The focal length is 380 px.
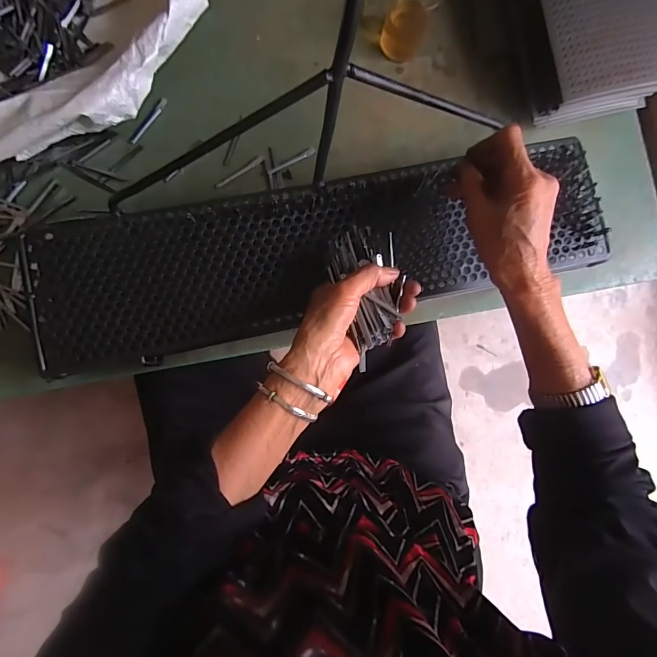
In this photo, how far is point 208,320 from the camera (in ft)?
1.260

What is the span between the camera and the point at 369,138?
0.495m

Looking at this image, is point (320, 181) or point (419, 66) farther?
point (419, 66)

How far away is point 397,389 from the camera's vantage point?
54.1 cm

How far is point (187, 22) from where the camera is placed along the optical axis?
1.381 feet

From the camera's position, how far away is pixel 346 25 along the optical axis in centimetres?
21.9

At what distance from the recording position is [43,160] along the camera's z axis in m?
0.444

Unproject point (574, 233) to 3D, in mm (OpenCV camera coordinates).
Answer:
(271, -104, 424)

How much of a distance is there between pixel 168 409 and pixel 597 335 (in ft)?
4.069

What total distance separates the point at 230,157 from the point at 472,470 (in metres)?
1.020

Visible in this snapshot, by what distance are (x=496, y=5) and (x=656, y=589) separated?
2.138 feet

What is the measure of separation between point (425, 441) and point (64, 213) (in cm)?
52.8

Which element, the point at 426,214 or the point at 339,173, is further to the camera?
the point at 339,173

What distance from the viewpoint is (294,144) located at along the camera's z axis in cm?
47.4

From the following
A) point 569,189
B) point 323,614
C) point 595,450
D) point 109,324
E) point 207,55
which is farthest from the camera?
point 207,55

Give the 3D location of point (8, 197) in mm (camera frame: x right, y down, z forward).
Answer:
(-364, -150, 438)

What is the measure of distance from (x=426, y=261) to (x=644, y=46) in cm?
37.6

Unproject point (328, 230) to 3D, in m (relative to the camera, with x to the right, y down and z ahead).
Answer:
(0.000, -0.103, 0.406)

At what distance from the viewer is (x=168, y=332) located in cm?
38.6

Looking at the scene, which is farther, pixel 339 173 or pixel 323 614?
pixel 339 173

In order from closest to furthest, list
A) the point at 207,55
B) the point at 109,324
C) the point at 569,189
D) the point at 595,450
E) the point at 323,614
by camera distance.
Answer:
the point at 323,614 < the point at 595,450 < the point at 109,324 < the point at 569,189 < the point at 207,55

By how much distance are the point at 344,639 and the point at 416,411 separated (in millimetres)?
323

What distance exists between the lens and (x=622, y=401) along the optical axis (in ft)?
3.857
